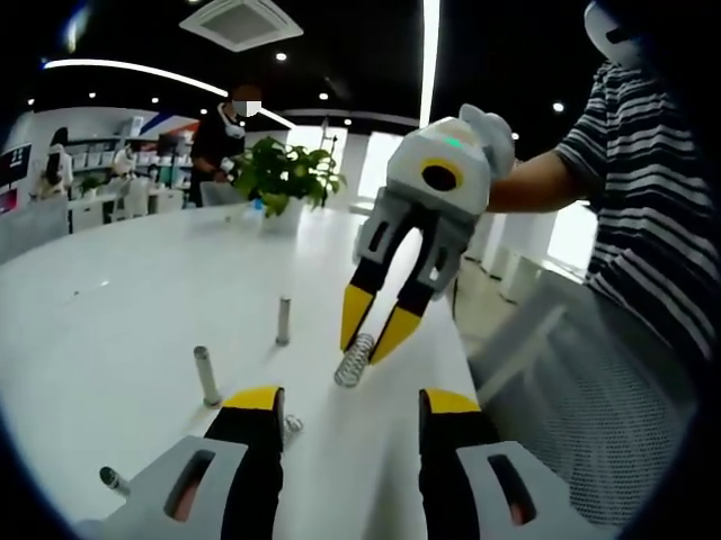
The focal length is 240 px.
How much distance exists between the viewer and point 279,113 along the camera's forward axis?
410.4 cm

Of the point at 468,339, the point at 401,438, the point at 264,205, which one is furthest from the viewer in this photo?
the point at 468,339

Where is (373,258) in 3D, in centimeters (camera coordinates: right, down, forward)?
(1.4, -1.5, 17.1)

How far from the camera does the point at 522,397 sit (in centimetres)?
20.6

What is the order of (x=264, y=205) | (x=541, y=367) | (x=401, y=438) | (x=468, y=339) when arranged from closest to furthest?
(x=401, y=438) → (x=541, y=367) → (x=264, y=205) → (x=468, y=339)

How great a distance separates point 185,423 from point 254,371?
0.089 meters

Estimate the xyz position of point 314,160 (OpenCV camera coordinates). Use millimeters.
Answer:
(-127, -380, 687)

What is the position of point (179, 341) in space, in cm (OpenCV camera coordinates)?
(-19.3, 6.9, 20.5)

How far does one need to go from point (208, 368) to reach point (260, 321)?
147mm

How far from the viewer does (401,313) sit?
161mm

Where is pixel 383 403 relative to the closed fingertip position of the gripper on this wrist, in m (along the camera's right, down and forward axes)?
(0.023, 0.058, 0.085)

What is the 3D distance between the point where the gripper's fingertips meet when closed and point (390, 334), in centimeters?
5.4

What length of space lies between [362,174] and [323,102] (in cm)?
175.0

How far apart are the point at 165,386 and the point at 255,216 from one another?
96.4 centimetres

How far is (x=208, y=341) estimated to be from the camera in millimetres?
222

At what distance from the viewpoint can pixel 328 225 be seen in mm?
1070

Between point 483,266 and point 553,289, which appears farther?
point 483,266

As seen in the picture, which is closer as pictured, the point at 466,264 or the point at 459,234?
the point at 459,234

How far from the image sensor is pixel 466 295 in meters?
3.004

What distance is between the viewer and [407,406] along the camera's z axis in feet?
0.653

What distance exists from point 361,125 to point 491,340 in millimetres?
5174

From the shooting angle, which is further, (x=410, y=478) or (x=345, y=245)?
(x=345, y=245)

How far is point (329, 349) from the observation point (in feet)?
0.867

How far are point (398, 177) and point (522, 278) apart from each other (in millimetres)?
3667

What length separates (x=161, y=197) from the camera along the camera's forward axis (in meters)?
2.006

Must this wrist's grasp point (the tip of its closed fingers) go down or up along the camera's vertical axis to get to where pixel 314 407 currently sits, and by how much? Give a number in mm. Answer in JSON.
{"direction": "down", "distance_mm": 52}

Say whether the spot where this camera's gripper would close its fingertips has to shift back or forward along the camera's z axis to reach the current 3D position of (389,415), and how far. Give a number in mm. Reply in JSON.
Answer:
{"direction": "forward", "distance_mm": 70}
